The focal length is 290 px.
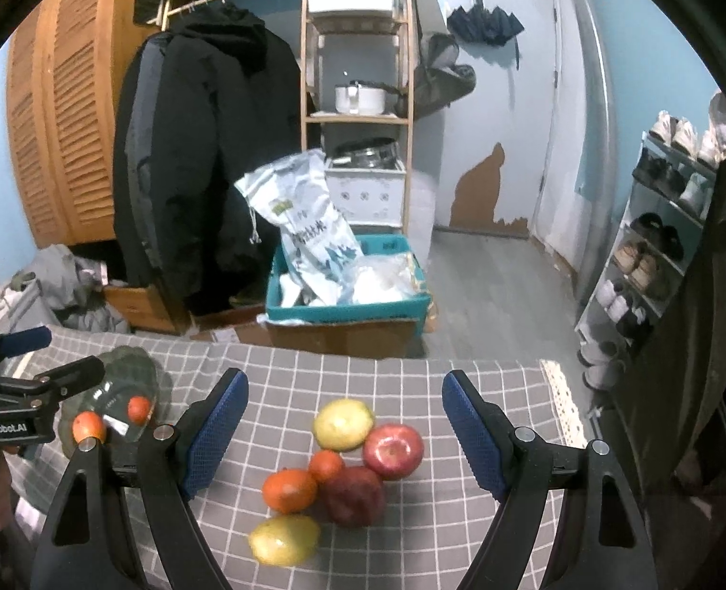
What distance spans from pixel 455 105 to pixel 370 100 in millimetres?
885

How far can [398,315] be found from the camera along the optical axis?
628 millimetres

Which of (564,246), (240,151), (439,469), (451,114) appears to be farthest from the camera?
(564,246)

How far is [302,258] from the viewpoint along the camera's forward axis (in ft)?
2.128

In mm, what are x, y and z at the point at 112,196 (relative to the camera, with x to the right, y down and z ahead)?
(-743, -299, 603)

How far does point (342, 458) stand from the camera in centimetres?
34.4

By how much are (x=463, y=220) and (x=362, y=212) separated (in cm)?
110.4

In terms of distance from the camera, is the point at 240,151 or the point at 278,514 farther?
the point at 240,151

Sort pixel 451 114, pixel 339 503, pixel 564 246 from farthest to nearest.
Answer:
pixel 564 246 > pixel 451 114 > pixel 339 503

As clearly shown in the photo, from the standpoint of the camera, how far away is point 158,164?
1.599ft

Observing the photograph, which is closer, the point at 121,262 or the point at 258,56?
the point at 258,56

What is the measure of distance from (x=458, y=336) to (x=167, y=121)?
1106mm

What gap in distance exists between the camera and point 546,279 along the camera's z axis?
1.354 meters

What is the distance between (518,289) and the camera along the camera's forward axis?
127.3 cm

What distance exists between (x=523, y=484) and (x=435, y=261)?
4.769 feet

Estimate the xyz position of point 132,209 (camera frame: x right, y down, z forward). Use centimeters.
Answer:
(-58.4, -22.1, 55.5)

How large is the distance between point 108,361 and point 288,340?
400mm

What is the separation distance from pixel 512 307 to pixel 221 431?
4.273 feet

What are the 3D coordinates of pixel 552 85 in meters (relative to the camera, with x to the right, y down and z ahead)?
(1.123, -1.207, 1.098)

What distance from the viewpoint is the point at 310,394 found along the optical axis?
41.3cm

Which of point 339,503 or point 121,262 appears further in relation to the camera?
point 121,262

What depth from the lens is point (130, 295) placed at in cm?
82.6

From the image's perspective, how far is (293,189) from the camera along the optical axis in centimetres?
61.3
